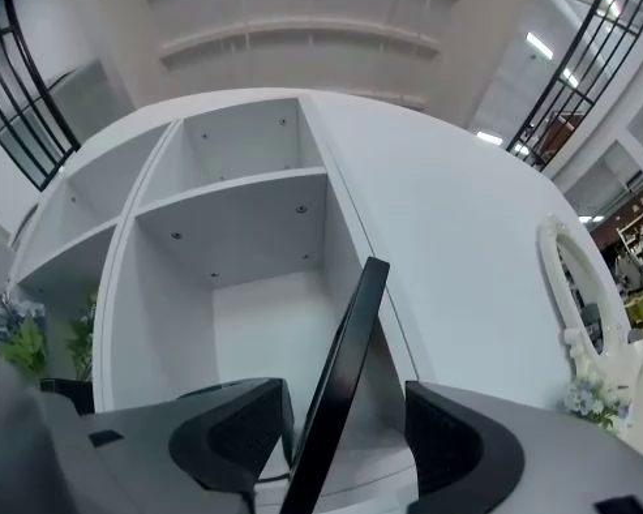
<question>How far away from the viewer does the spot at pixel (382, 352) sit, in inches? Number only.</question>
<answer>6.0</answer>
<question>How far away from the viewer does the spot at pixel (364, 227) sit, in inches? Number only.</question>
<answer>7.9</answer>
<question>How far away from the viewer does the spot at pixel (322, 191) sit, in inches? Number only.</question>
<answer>10.6</answer>
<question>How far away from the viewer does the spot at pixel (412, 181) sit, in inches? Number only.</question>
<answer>25.9</answer>
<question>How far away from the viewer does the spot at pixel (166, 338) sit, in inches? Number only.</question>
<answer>9.0</answer>
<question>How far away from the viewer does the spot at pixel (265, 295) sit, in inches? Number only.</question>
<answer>16.4</answer>
